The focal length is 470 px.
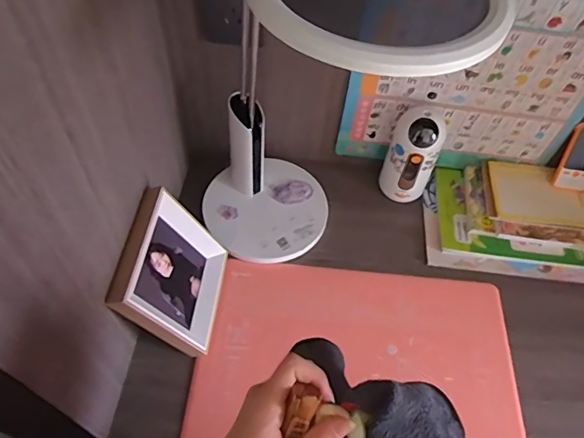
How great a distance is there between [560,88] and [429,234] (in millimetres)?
298

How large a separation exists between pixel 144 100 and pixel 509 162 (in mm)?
638

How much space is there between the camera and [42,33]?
1.245ft

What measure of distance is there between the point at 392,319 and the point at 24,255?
1.672ft

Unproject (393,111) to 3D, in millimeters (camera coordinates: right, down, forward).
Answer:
(170, -180, 787)

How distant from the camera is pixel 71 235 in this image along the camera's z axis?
0.447 meters

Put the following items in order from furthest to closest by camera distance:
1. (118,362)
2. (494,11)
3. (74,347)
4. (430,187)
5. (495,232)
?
(430,187)
(495,232)
(118,362)
(74,347)
(494,11)

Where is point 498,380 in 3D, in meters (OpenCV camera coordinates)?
(0.298, 0.232, 0.677)

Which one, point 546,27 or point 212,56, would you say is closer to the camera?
point 546,27

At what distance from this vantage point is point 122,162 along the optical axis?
562 mm

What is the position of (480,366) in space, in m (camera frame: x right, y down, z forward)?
(0.275, 0.215, 0.685)

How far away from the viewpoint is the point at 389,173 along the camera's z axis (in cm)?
82.1

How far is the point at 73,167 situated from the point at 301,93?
44.1 centimetres

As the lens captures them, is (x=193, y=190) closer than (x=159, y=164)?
No

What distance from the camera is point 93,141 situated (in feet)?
1.581

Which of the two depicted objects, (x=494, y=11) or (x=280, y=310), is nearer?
(x=494, y=11)

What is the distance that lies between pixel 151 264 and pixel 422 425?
0.429 meters

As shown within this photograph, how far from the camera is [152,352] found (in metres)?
0.688

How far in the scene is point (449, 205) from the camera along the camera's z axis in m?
0.846

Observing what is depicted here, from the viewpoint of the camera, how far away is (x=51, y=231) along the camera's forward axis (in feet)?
1.341

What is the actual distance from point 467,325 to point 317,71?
18.08 inches

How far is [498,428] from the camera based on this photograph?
64.3 cm

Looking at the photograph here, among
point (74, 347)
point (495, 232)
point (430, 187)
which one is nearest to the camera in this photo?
point (74, 347)
